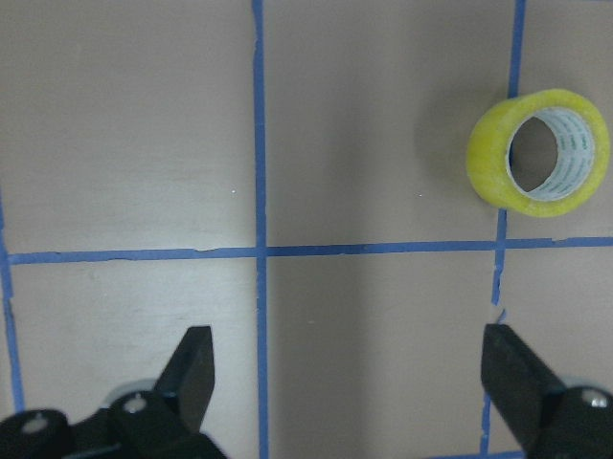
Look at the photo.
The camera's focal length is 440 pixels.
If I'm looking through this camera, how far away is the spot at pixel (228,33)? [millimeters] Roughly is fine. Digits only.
410

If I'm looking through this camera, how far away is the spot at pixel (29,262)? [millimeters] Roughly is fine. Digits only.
417

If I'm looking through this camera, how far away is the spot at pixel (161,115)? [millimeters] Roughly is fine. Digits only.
413

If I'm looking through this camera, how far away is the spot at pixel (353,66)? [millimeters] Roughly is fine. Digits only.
422

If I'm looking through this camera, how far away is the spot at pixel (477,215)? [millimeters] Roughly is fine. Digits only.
446

